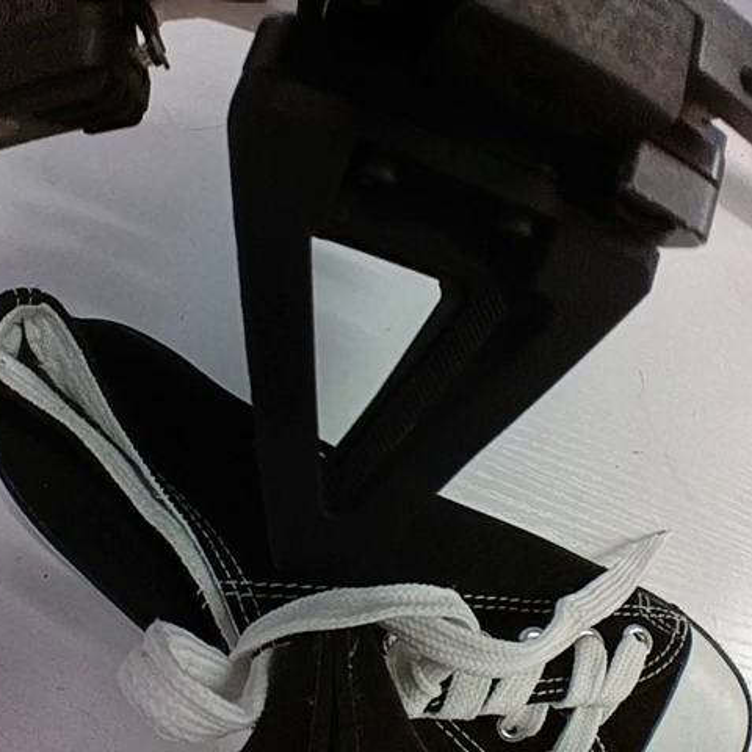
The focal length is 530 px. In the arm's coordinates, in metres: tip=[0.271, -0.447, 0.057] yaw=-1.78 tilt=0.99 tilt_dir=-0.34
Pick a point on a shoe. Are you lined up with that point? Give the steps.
Shoe: at (295, 665)
Going straight down, the gripper lands at: (305, 639)
Offset right in the image ≈ -0.010 m
Offset up in the image ≈ -0.005 m
Image right, in the arm's axes = (cos(yaw), sin(yaw)) = (cos(-1.78), sin(-1.78)) = (-0.208, -0.978)
Image up, in the arm's axes = (-sin(yaw), cos(yaw)) = (0.978, -0.208)
Move = offset right × image right + offset up × image up = -0.010 × (-0.208, -0.978) + (-0.005) × (0.978, -0.208) = (-0.003, 0.011) m
New position = tip + move = (0.271, -0.447) + (-0.003, 0.011) = (0.268, -0.436) m
Distance to move = √((-0.003)² + 0.011²) = 0.011 m
Lined up (within 0.02 m)? 0.011 < 0.02, so yes
